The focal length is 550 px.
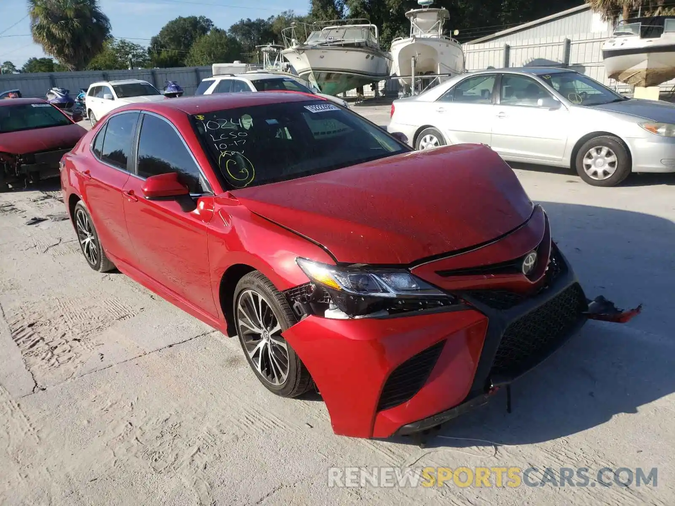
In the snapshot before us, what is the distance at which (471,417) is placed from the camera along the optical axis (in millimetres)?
2840

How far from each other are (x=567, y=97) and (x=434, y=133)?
79.3 inches

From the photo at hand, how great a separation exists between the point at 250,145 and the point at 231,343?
1384 millimetres

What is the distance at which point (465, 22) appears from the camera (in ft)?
139

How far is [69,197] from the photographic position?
5.43 metres

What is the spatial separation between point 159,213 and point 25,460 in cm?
163

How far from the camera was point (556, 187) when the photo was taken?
717cm

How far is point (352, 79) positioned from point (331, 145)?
2278 cm

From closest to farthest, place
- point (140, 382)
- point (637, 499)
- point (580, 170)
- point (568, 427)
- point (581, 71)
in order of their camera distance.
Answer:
point (637, 499), point (568, 427), point (140, 382), point (580, 170), point (581, 71)

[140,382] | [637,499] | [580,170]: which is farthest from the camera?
[580,170]

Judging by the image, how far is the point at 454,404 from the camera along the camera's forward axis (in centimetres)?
241

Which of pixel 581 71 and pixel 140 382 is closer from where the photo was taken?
pixel 140 382

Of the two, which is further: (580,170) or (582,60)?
(582,60)

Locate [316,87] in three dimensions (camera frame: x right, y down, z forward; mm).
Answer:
(-893, -7066, 23500)

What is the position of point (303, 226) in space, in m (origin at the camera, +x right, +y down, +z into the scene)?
(-0.17, -0.13, 2.70)

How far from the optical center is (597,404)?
286 cm

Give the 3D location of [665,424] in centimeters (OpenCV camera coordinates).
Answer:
(160, 84, 268)

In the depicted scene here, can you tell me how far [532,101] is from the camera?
7594 millimetres

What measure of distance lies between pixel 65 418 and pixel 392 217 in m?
2.22

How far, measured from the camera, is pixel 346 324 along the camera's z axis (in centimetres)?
240

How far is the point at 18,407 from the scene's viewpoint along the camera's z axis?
3.33 meters

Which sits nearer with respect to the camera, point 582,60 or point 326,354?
point 326,354

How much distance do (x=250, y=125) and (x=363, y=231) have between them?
149cm
